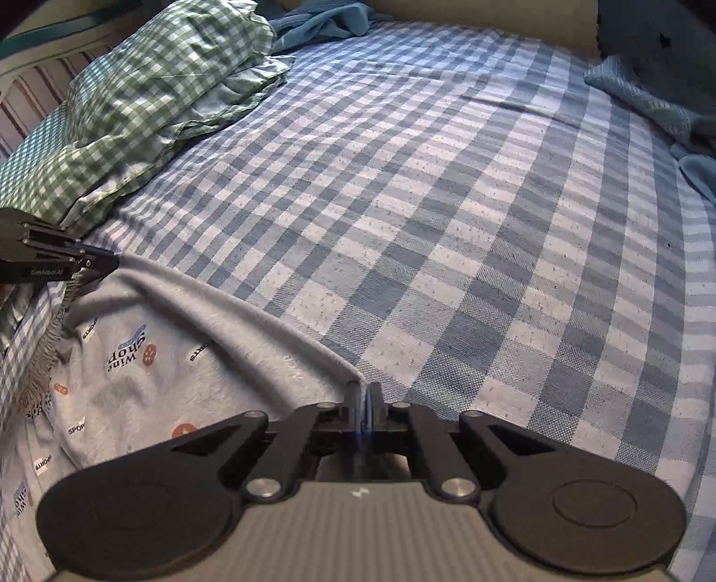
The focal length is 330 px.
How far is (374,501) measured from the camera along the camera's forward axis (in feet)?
0.173

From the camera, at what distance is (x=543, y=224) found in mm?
207

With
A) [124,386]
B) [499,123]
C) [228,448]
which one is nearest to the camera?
[228,448]

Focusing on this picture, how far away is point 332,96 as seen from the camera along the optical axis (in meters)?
0.348

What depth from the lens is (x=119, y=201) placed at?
1.100ft

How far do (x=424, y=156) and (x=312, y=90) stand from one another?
233 mm

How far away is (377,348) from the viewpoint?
0.185 m

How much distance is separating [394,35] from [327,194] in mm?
476

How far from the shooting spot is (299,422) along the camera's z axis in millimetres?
85

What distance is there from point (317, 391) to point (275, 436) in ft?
0.282

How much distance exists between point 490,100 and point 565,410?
0.328 meters

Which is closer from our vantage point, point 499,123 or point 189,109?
point 499,123

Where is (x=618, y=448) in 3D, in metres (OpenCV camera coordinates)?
(0.142, 0.076, 0.130)

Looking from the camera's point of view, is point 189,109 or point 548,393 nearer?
point 548,393

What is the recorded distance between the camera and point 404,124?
0.293 meters

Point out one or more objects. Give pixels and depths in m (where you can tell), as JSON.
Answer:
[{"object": "pants", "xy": [178, 359], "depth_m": 0.206}, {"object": "blue checked sheet", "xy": [448, 232], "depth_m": 0.216}, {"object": "fringed cloth", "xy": [49, 344]}]

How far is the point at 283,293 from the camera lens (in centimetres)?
21.5

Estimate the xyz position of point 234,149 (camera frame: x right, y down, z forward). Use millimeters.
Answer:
(-141, -180, 320)
